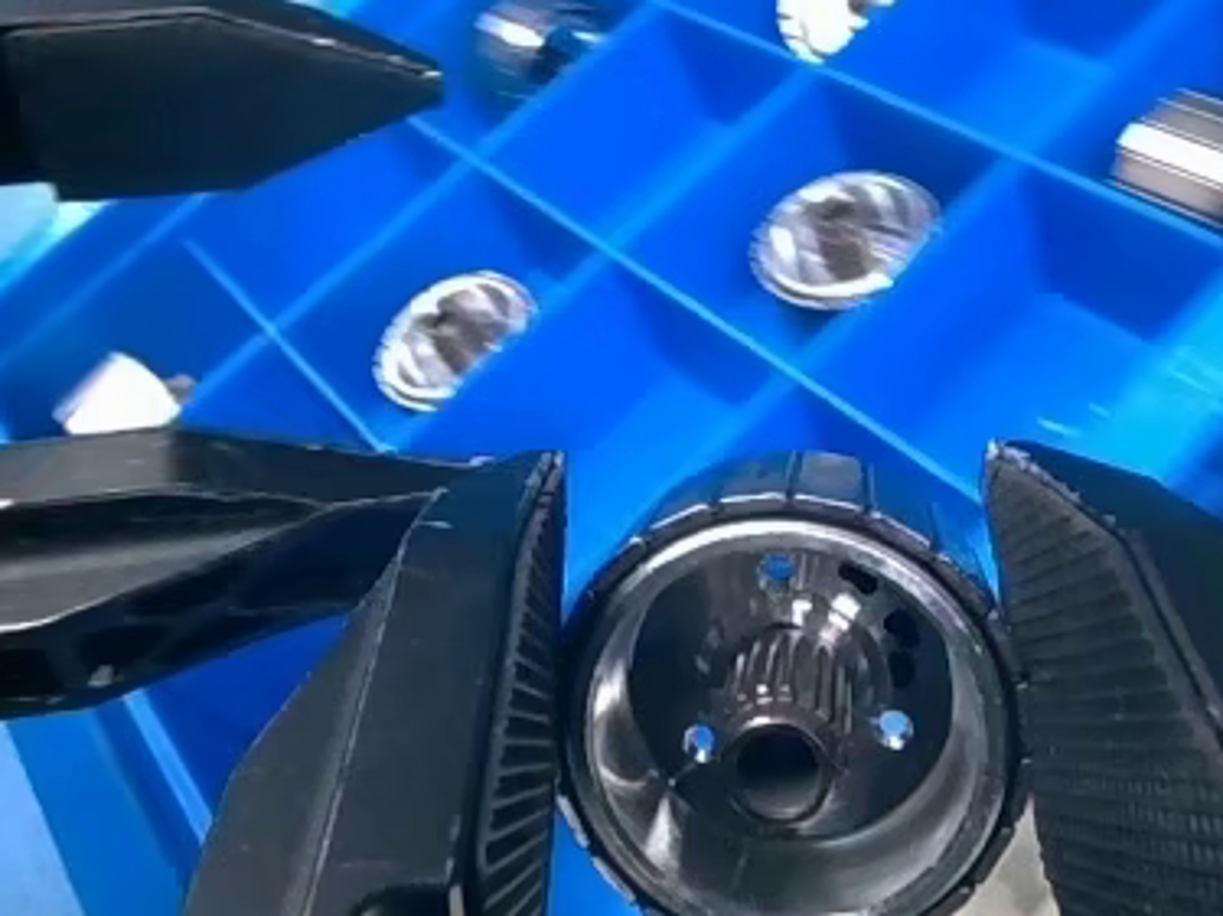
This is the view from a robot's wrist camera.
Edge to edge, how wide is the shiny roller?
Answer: Probably around 35mm.
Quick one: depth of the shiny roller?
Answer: Maybe 92mm.
